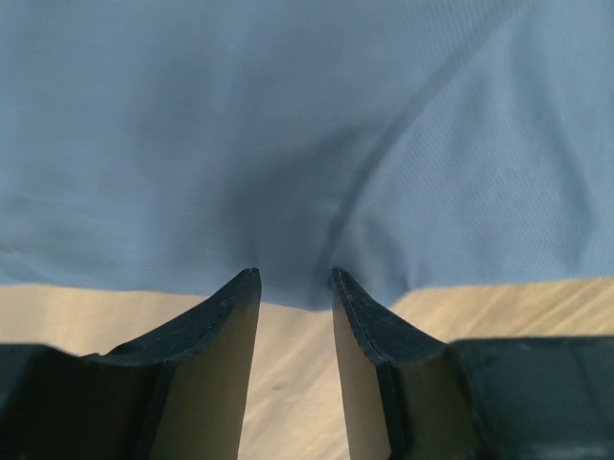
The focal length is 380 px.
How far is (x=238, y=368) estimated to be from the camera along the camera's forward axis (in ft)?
0.351

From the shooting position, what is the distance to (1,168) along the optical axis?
0.129 m

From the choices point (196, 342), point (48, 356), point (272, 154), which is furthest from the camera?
point (272, 154)

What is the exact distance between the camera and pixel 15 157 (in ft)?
0.414

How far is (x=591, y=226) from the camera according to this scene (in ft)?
0.468

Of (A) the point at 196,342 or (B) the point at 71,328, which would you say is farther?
(B) the point at 71,328

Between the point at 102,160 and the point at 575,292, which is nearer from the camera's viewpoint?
the point at 102,160

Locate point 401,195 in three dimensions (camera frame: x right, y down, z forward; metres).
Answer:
(0.032, -0.014, 0.132)

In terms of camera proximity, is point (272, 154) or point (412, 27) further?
point (272, 154)

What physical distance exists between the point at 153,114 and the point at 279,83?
41 millimetres

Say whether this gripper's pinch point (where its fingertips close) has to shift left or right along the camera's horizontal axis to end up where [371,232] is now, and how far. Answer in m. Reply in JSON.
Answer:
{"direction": "right", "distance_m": 0.029}

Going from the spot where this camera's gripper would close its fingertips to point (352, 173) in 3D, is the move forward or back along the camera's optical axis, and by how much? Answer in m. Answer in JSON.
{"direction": "back", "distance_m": 0.022}

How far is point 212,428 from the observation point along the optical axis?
0.263 ft

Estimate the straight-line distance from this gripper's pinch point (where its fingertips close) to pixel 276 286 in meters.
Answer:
0.015

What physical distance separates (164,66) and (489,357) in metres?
0.114

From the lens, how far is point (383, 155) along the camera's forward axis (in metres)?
0.123

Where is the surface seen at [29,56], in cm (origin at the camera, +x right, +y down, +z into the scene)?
(-8.1, -5.2, 10.8)

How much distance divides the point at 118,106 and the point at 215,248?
60mm

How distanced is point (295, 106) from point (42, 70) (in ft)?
0.248

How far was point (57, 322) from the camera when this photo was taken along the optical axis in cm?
17.6

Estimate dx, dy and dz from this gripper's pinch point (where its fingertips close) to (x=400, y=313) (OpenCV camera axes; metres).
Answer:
(0.047, 0.019, 0.021)

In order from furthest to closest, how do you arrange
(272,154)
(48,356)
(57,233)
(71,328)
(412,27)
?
(71,328) → (57,233) → (272,154) → (412,27) → (48,356)

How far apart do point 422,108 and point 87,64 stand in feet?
0.330

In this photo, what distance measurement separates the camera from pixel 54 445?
36 mm

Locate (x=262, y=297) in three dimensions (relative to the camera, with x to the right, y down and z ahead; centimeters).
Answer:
(-2.1, 2.7, 16.5)

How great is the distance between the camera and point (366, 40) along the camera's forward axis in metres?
0.105

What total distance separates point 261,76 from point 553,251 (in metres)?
0.131
